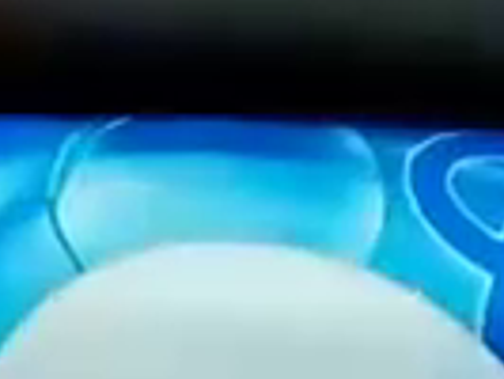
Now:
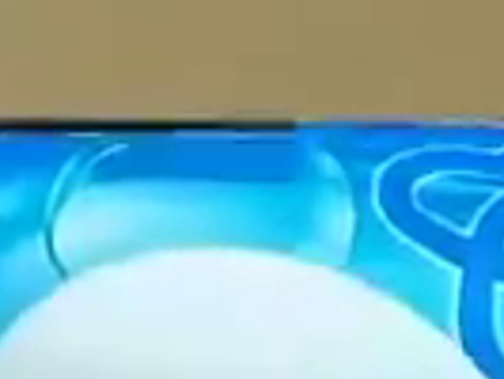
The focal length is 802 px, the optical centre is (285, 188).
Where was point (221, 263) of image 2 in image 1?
moved
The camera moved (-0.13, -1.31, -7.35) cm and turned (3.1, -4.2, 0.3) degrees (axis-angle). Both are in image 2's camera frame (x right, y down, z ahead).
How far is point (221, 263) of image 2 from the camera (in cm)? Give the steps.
In image 1: it moved, so can't triangulate
Depth: about 7.3 cm
